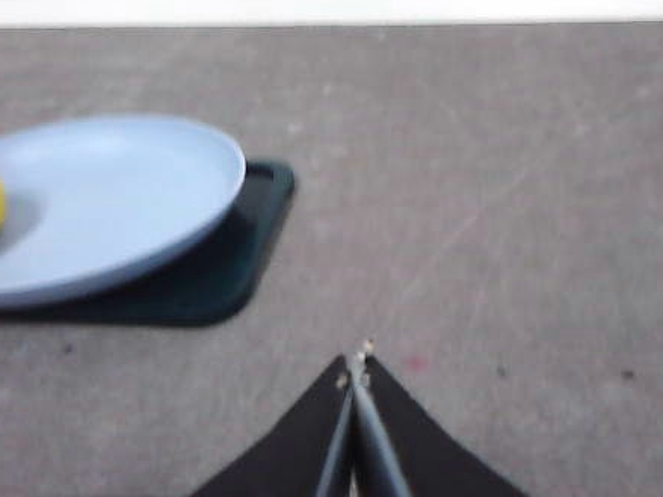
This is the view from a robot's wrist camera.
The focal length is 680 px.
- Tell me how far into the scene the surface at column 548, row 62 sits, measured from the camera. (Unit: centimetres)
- 61.3 cm
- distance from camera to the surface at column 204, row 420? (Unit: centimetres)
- 28.4 cm
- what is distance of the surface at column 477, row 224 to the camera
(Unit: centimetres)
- 39.3 cm
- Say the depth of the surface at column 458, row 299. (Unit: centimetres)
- 33.7 cm
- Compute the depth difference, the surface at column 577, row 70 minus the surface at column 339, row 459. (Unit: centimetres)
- 48.9 cm
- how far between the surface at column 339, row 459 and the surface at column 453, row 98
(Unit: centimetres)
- 48.4 cm
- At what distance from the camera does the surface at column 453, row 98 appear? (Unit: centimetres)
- 55.0 cm
